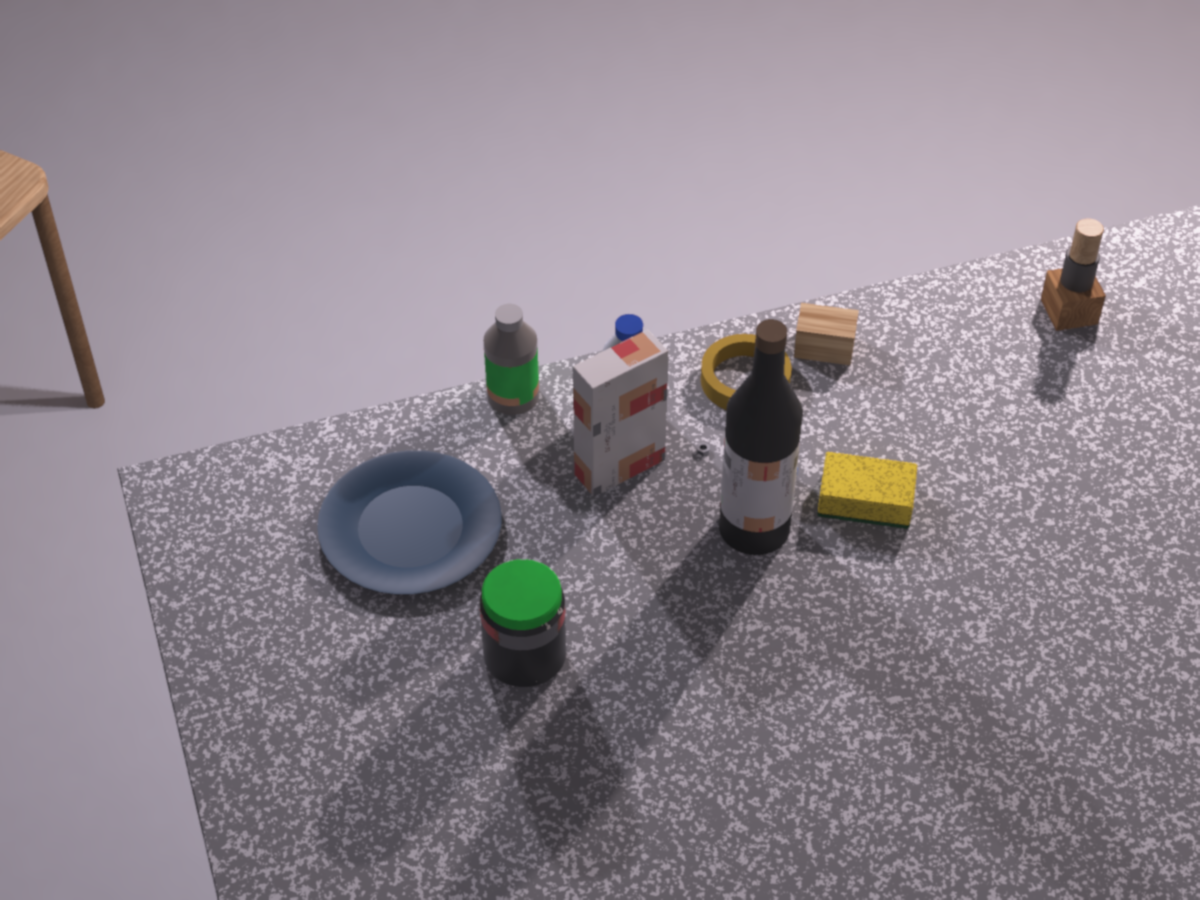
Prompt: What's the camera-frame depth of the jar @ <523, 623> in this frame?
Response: Maybe 1.96 m.

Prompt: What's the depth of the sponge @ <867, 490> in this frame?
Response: Maybe 2.16 m.

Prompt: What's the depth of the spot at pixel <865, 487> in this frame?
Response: Maybe 2.17 m.

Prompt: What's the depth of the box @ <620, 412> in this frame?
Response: Maybe 2.13 m.

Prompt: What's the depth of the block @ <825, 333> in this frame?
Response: Maybe 2.30 m.

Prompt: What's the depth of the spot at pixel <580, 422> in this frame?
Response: Maybe 2.14 m.

